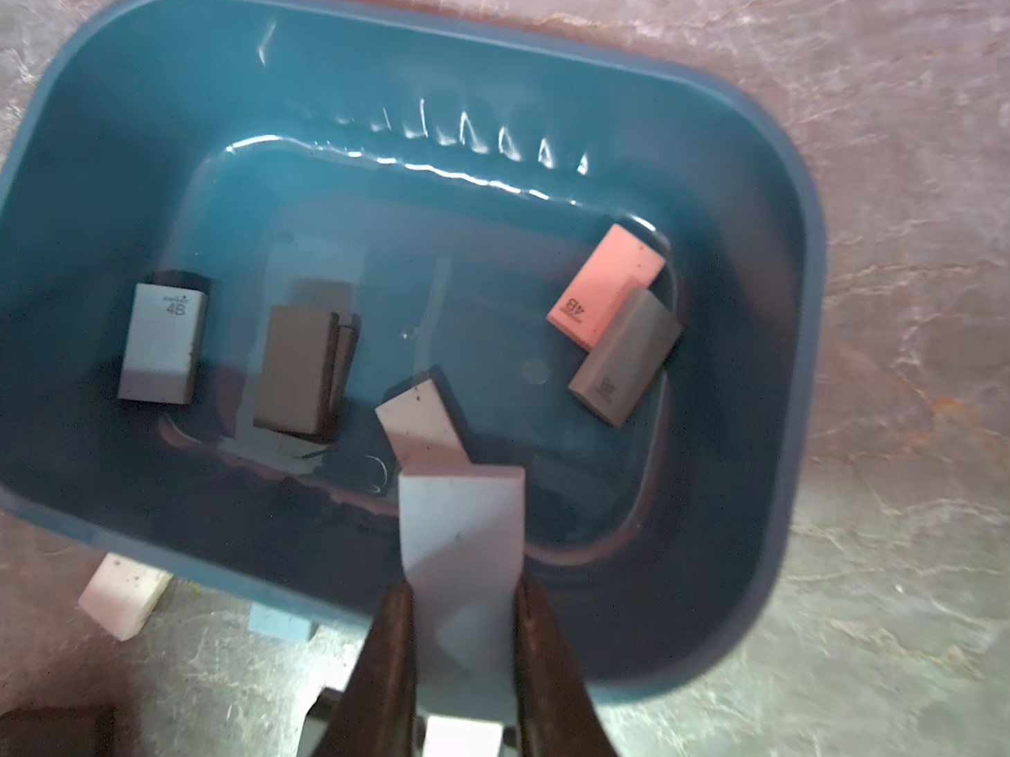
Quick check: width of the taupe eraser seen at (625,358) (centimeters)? 2.5 cm
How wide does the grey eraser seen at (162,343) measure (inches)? 1.1 in
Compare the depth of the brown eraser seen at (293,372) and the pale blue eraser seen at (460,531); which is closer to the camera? The pale blue eraser
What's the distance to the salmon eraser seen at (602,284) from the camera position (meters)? 0.182 m
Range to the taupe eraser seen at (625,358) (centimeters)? 17.1 cm
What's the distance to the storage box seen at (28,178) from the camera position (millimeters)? 150 mm
